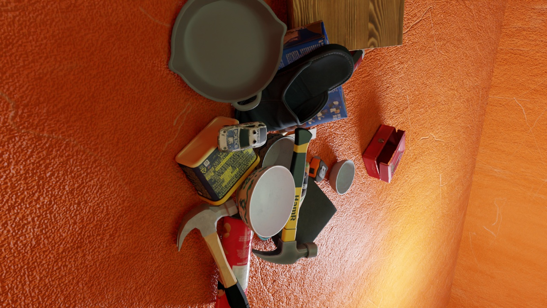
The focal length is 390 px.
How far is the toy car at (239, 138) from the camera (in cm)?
70.3
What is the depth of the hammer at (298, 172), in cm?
87.9
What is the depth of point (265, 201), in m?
0.757
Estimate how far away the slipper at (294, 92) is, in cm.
73.4
